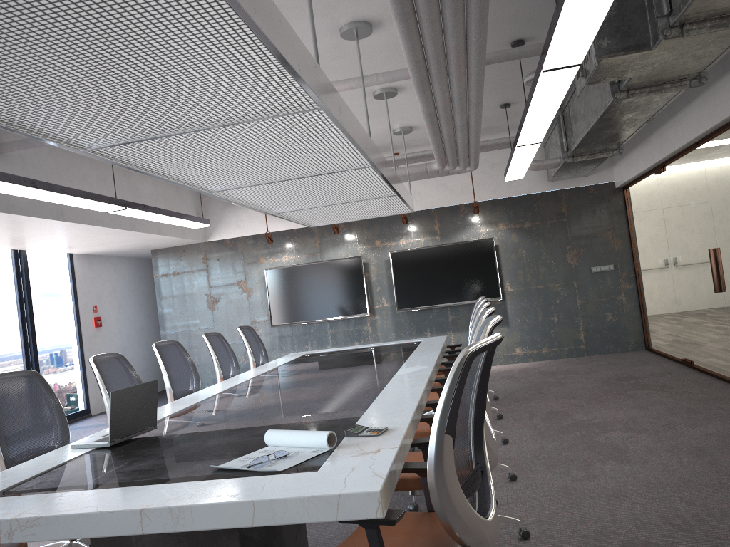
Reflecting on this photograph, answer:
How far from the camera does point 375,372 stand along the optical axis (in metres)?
4.87

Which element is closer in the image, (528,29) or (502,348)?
(528,29)

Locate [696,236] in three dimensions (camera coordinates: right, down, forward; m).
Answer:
(3.54, -0.39, 6.75)

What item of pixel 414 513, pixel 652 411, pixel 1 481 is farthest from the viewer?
pixel 652 411

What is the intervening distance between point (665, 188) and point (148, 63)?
6.80m

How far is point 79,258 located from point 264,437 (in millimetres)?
8475

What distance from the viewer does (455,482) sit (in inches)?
79.3

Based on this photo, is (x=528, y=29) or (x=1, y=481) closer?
(x=1, y=481)

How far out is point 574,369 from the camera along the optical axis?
8418 mm

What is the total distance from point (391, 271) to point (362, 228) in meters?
0.82

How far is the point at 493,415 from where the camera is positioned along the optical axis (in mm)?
6239

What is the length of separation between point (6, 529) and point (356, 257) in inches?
312

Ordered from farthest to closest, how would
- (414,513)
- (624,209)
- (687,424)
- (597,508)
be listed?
(624,209) > (687,424) > (597,508) > (414,513)

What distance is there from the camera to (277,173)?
15.2ft

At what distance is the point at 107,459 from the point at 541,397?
16.3 feet

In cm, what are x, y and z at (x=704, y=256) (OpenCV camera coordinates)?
(353, -18, 658)

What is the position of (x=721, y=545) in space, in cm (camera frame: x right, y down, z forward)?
(164, 125, 290)

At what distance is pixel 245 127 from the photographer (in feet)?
11.0

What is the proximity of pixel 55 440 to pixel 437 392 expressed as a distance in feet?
8.02

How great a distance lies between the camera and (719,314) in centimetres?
638

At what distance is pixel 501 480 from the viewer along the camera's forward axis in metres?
4.23

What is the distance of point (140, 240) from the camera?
922 centimetres

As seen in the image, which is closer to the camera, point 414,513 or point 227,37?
point 227,37
